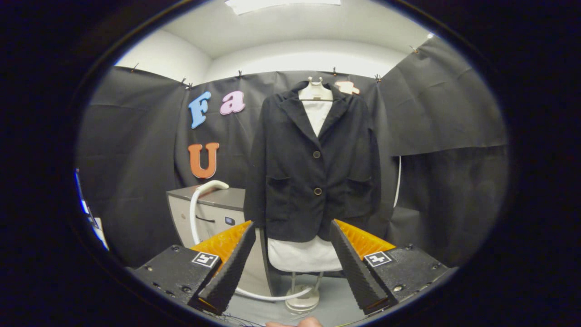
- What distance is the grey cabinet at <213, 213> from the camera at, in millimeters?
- Somewhere near 481 mm.
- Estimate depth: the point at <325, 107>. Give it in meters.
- It's about 0.480 m away.
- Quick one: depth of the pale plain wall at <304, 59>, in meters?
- Roughly 1.052 m from the viewpoint.
